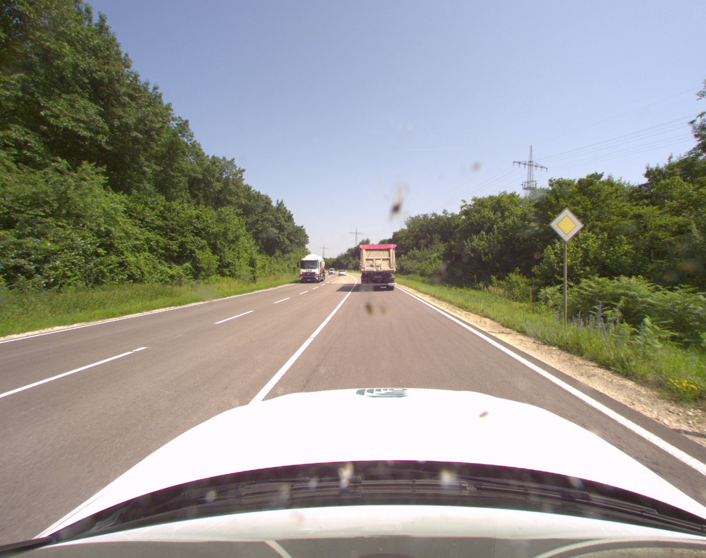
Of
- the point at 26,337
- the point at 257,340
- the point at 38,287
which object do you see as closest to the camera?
the point at 257,340

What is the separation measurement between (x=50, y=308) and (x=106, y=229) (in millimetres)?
6756

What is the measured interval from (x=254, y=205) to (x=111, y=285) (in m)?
57.2

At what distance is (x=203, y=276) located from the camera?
26.4m

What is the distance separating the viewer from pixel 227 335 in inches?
310

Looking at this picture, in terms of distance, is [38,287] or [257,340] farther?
[38,287]

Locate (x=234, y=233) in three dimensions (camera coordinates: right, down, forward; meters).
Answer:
(-11.89, -4.58, 32.98)

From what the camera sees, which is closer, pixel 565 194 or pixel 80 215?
pixel 80 215

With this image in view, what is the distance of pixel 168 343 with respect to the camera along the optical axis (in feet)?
23.8

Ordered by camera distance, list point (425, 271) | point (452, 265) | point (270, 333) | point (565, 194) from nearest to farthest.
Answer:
point (270, 333) < point (565, 194) < point (452, 265) < point (425, 271)

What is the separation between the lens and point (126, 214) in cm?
2210

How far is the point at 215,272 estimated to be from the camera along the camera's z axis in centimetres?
3038

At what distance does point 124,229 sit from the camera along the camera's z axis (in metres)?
18.8

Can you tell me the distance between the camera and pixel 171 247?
890 inches

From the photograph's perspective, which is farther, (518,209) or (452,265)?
(452,265)

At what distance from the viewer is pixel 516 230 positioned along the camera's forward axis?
2237 cm

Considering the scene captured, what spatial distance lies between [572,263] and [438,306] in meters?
6.26

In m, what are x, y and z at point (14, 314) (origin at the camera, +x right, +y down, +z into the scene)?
(-10.77, 1.12, 11.07)

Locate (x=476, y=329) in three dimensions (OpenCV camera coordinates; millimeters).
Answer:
(3144, 1253, 7792)

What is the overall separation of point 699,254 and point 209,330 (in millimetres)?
14454

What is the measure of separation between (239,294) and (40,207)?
11.0m

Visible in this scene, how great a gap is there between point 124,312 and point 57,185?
29.0 ft

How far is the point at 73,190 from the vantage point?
56.1 feet
